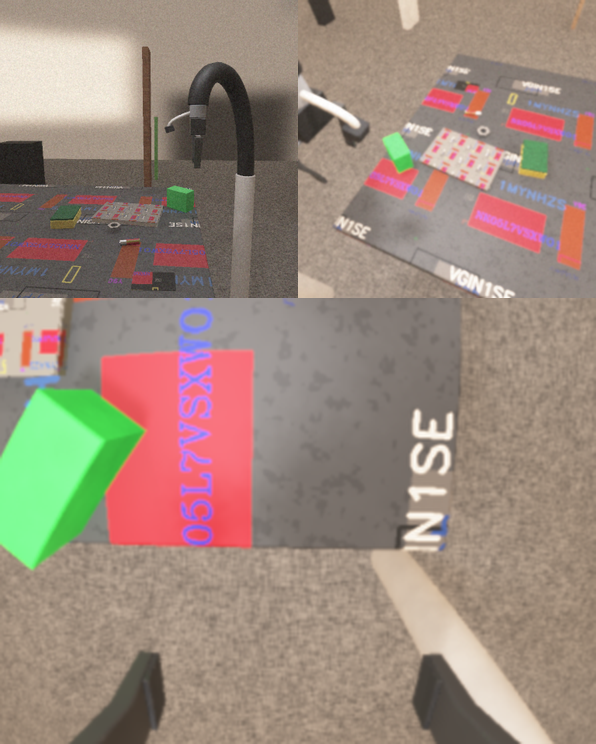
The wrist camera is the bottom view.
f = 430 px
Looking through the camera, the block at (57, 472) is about 7.0 inches away.
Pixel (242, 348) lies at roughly 9.1 inches from the camera.
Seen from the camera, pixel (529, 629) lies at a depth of 44.7 inches.
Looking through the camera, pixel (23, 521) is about 7.2 inches away.
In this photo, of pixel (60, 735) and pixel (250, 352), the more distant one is pixel (60, 735).
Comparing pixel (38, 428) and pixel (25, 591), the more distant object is pixel (25, 591).
